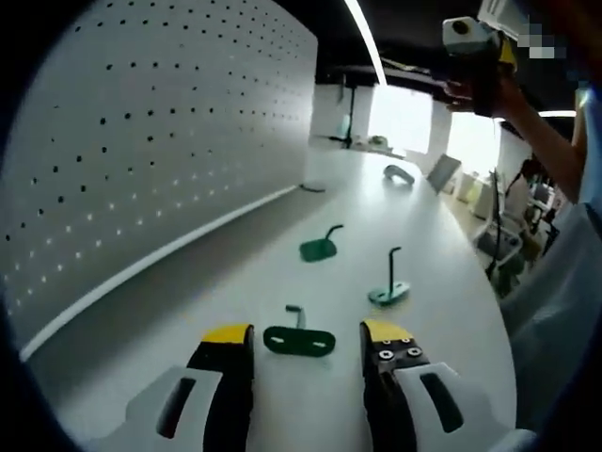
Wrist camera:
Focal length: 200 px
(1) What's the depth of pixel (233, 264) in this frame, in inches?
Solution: 7.5 inches
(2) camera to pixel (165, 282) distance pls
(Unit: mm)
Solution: 150 millimeters
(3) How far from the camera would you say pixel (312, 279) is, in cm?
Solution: 18.3 centimeters
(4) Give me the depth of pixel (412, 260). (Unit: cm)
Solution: 22.1 centimeters
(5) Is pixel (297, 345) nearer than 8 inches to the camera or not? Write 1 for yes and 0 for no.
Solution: 1
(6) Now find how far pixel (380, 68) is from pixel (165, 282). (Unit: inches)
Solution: 188.3 inches
